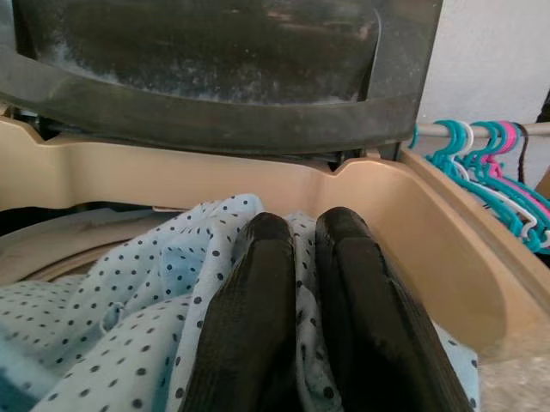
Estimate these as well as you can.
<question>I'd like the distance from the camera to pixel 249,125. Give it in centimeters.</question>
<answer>34.8 centimeters</answer>
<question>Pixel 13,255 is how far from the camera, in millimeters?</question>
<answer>342 millimeters</answer>
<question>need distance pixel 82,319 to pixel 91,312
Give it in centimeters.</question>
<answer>0.4 centimeters</answer>
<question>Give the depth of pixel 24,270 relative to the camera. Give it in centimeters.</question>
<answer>33.3 centimeters</answer>
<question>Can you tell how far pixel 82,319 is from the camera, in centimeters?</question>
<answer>12.3 centimeters</answer>
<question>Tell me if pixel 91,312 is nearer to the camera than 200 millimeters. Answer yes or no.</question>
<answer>yes</answer>
